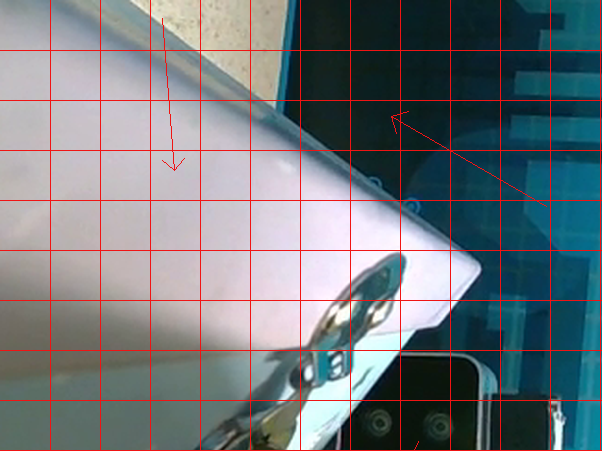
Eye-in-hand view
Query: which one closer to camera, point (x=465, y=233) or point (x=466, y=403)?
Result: Point (x=466, y=403)
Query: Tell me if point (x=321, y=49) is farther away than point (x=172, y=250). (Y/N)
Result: Y
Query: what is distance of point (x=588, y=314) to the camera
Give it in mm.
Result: 664 millimetres
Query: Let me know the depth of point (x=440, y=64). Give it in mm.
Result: 737 millimetres
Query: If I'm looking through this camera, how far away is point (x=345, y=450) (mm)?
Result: 207 millimetres
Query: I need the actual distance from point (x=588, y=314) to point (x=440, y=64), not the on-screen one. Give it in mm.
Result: 278 millimetres
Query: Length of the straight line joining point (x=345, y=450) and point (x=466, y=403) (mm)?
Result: 37 millimetres
